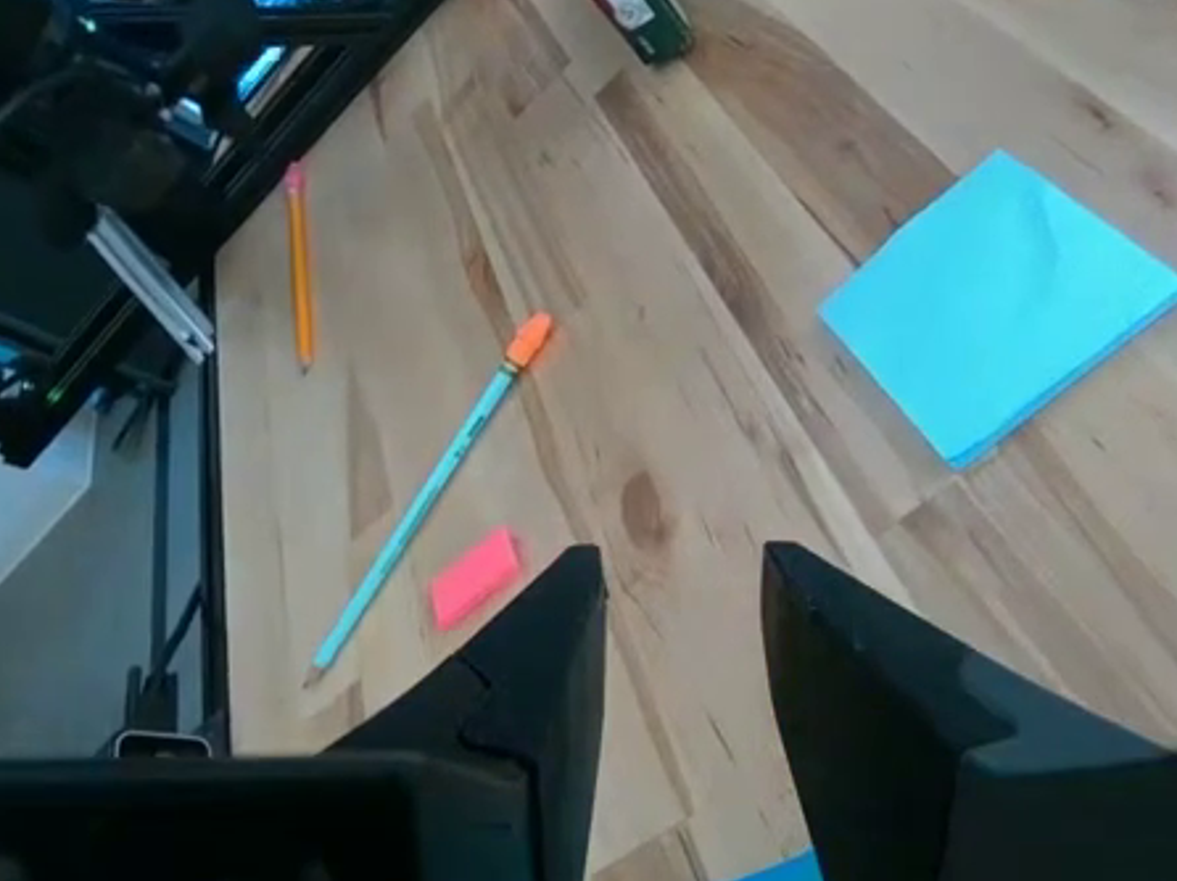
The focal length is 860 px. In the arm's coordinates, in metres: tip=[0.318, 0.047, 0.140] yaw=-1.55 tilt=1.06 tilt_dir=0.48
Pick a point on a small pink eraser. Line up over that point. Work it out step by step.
Small pink eraser: at (481, 573)
Where the gripper would land: (1027, 751)
Gap right in the image ≈ -0.183 m
Gap up in the image ≈ 0.086 m
Image right, in the arm's axes = (cos(yaw), sin(yaw)) = (cos(-1.55), sin(-1.55)) = (0.021, -1.000)
Image up, in the arm's axes = (-sin(yaw), cos(yaw)) = (1.000, 0.021)
Move = gap right × image right + gap up × image up = -0.183 × (0.021, -1.000) + 0.086 × (1.000, 0.021) = (0.082, 0.185) m
Target = tip + move = (0.318, 0.047) + (0.082, 0.185) = (0.400, 0.232) m
Distance to move = √(0.082² + 0.185²) = 0.202 m
Lined up to begin with (within 0.02 m)? 0.202 ≥ 0.02, so no
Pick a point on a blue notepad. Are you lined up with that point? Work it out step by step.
Blue notepad: at (1004, 294)
Where the gripper would land: (1027, 751)
Gap right in the image ≈ 0.025 m, ignoring height (the point only appears left of the landing spot because of the viewpoint)
Gap up in the image ≈ 0.124 m
Image right, in the arm's axes = (cos(yaw), sin(yaw)) = (cos(-1.55), sin(-1.55)) = (0.021, -1.000)
Image up, in the arm's axes = (-sin(yaw), cos(yaw)) = (1.000, 0.021)
Move = gap right × image right + gap up × image up = 0.025 × (0.021, -1.000) + 0.124 × (1.000, 0.021) = (0.125, -0.022) m
Target = tip + move = (0.318, 0.047) + (0.125, -0.022) = (0.443, 0.025) m
Distance to move = √(0.125² + (-0.022)²) = 0.127 m
Lined up (within 0.02 m)? 0.127 ≥ 0.02, so no
